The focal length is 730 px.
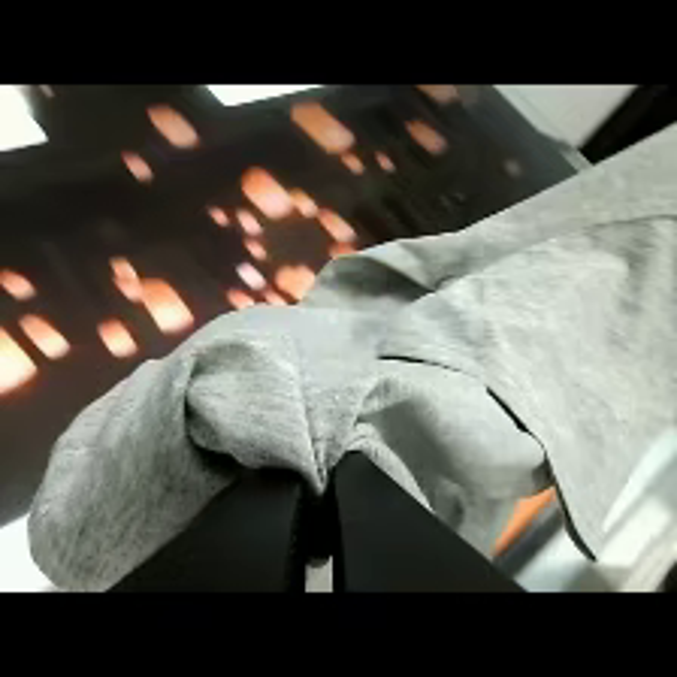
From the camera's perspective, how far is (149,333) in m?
0.685

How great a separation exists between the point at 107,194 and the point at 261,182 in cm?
18.8

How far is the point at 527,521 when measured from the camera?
0.752 m

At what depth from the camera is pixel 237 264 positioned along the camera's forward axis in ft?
2.551

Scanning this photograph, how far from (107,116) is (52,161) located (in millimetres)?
104

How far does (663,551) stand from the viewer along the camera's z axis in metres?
0.775

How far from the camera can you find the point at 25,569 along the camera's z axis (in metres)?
0.527

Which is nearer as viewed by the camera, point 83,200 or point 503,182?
point 83,200

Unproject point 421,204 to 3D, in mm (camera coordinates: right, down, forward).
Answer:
(140, -194, 961)

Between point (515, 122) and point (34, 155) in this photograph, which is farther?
point (515, 122)

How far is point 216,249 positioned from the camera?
0.778 metres

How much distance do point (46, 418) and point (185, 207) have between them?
0.301 meters

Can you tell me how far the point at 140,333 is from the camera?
2.236 feet

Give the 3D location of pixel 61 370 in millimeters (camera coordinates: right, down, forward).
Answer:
(-220, 17, 630)

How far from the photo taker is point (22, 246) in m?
0.687

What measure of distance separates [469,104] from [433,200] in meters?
0.272

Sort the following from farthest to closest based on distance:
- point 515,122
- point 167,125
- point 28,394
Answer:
point 515,122 > point 167,125 > point 28,394

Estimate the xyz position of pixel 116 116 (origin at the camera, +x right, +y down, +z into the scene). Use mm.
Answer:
(-228, -268, 830)

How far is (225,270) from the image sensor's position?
766mm

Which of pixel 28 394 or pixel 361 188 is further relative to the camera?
pixel 361 188

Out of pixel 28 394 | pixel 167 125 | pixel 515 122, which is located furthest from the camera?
pixel 515 122

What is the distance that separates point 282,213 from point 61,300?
0.289 meters

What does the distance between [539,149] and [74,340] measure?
829 millimetres
